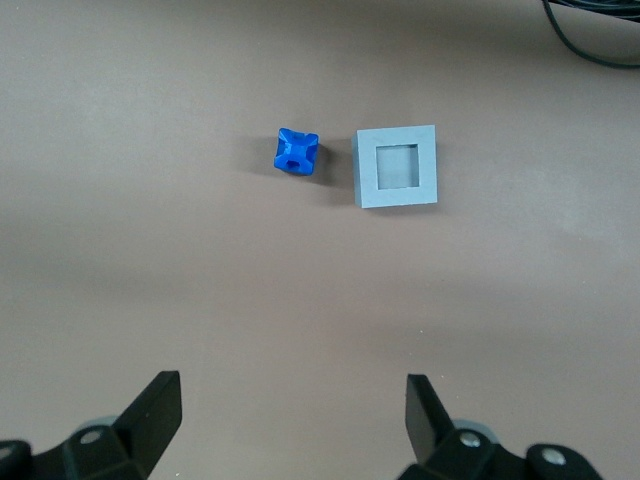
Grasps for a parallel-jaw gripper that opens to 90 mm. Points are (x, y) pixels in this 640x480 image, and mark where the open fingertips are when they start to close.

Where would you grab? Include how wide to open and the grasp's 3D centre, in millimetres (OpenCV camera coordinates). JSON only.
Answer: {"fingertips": [[269, 148], [324, 157]], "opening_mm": 67, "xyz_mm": [-33, -105, 463]}

